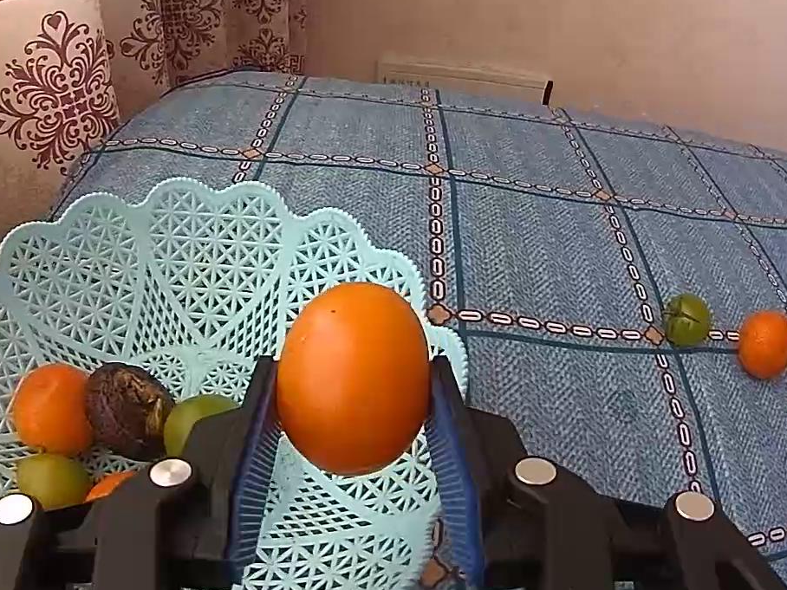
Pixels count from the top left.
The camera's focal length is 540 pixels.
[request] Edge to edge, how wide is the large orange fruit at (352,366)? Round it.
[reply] About 3cm across.
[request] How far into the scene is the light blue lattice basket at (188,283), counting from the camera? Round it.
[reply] Around 25cm.
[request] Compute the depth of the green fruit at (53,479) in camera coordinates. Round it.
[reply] Approximately 15cm.
